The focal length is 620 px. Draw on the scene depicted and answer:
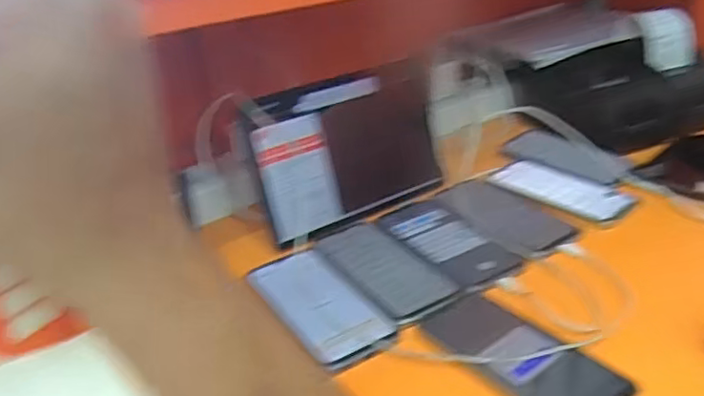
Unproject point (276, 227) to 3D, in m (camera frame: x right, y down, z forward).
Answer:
(-0.081, 0.032, 0.662)

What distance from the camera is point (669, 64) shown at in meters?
0.913

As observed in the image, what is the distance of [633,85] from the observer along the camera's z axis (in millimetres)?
844

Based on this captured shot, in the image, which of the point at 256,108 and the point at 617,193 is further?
the point at 617,193

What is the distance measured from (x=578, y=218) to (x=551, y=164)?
0.126m

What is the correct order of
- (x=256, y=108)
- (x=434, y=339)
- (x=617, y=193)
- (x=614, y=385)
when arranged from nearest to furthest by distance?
(x=614, y=385), (x=434, y=339), (x=256, y=108), (x=617, y=193)

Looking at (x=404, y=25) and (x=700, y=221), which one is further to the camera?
(x=404, y=25)

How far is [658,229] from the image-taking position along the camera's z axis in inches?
25.48

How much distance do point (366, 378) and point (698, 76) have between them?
26.87 inches

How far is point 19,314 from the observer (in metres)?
0.193

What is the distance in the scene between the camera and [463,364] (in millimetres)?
496

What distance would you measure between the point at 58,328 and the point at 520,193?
616mm

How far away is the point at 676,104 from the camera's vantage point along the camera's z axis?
0.868m

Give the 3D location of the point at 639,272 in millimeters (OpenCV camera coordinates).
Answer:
(275, 71, 588)

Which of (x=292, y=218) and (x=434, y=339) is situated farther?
(x=292, y=218)

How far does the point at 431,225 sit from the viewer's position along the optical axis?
0.688 metres

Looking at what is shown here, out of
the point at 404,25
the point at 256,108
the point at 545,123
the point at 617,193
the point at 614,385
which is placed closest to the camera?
the point at 614,385

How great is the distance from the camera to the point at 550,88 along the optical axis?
849mm

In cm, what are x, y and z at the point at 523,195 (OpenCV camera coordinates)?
(20.4, -0.3, 73.8)

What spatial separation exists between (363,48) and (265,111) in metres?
0.429

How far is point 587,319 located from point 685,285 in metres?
0.112

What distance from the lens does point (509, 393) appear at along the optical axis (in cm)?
46.9

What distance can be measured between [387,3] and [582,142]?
1.395 ft
